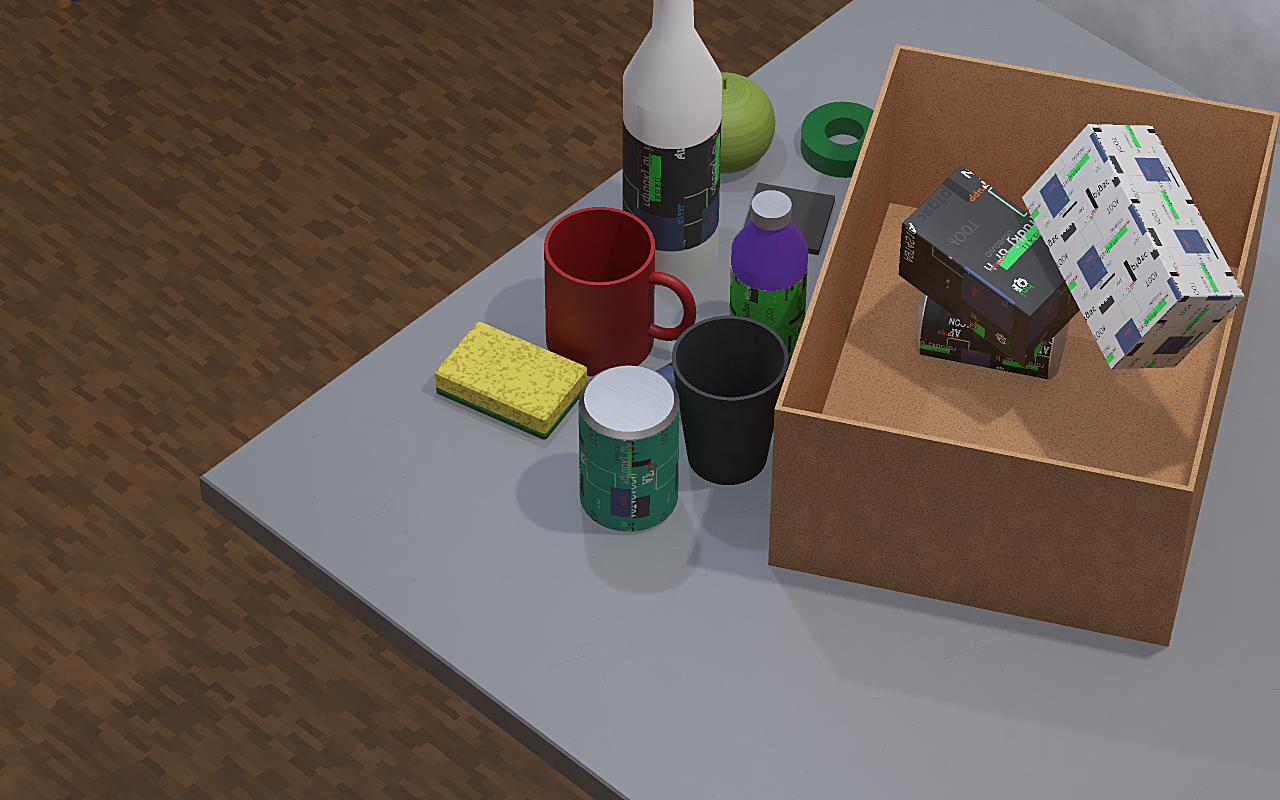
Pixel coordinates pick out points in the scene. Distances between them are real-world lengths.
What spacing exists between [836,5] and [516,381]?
160.0cm

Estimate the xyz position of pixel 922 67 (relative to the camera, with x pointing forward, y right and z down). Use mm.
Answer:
(3098, 219, -258)

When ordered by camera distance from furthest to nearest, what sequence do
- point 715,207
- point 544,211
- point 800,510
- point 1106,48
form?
1. point 544,211
2. point 1106,48
3. point 715,207
4. point 800,510

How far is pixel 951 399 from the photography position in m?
3.065

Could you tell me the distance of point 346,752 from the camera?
381.8cm

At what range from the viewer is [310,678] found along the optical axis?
3.879 meters

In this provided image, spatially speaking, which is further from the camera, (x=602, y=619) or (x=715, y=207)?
(x=715, y=207)

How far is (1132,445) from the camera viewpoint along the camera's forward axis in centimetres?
303.3

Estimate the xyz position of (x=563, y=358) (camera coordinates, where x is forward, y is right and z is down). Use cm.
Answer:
(306.3, -5.9, -3.2)

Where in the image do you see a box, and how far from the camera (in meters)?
[1132,246], 2.875 meters

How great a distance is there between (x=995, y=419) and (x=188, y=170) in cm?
154.4

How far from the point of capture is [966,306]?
3.002m

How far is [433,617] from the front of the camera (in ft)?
9.577

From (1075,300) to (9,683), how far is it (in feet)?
4.516

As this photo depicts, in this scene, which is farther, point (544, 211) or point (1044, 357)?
point (544, 211)

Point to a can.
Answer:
(628, 448)

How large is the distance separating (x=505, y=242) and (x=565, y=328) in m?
1.241

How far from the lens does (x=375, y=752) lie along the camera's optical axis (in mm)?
3818

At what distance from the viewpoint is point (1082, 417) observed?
10.016ft
